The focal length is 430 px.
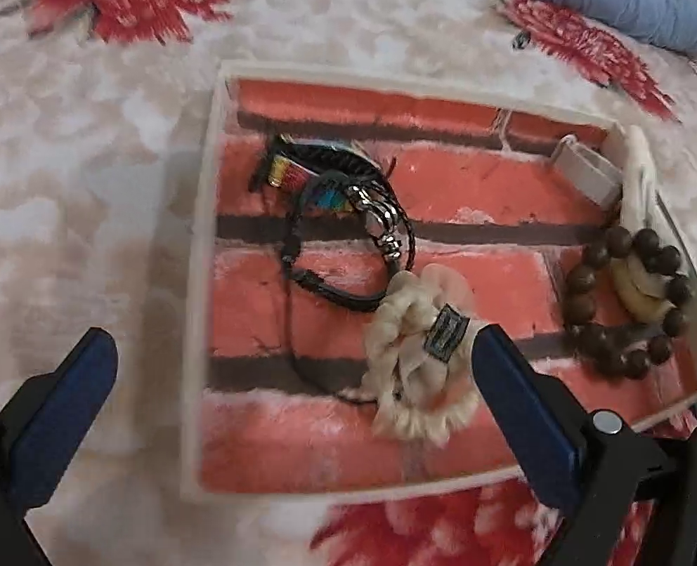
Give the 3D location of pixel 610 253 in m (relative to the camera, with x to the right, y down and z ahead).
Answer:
(0.167, -0.011, 0.240)

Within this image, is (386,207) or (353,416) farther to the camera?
(386,207)

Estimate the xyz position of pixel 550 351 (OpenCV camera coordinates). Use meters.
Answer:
(0.114, 0.042, 0.225)

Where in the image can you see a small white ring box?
(584, 173)

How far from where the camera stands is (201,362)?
17.0cm

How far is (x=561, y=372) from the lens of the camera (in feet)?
0.720

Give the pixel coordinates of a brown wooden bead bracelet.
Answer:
[626, 303]

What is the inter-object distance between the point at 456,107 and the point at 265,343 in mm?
213

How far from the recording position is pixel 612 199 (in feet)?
0.857

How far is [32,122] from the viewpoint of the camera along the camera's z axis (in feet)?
0.726

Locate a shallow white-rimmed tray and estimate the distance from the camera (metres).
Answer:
[202, 254], 0.177 metres

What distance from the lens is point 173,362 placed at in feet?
0.589

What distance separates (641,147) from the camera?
24.4 centimetres

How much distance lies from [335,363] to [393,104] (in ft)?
0.596

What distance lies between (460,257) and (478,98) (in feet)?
0.421

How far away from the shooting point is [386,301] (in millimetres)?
182

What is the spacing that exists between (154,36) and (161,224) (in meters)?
0.201

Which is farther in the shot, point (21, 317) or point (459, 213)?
point (459, 213)

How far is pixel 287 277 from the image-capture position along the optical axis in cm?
20.0

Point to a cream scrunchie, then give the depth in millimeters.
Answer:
[415, 359], 192 millimeters

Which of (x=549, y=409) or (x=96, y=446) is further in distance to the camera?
(x=96, y=446)
